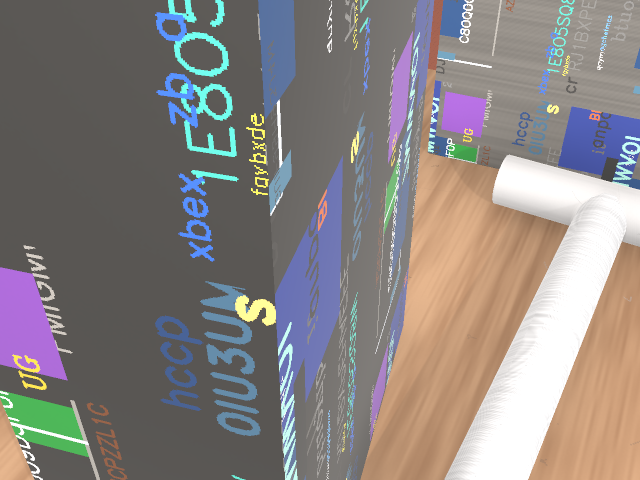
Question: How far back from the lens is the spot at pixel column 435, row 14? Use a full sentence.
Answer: From the lens, the spot at pixel column 435, row 14 is about 293.3 centimeters away.

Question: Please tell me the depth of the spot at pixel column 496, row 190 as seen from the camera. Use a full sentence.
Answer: The spot at pixel column 496, row 190 lies at roughly 38.6 centimeters from the camera.

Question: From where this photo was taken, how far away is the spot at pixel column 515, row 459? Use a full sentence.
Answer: The scene depth at the spot at pixel column 515, row 459 is 24.9 centimeters.

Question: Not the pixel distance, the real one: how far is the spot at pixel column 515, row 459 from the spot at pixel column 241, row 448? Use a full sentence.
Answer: The spot at pixel column 515, row 459 and the spot at pixel column 241, row 448 sit about 14.0 centimeters from each other.

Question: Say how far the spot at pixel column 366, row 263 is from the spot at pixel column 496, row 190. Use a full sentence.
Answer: In the real scene, the spot at pixel column 366, row 263 and the spot at pixel column 496, row 190 are separated by 21.0 centimeters, point to point.

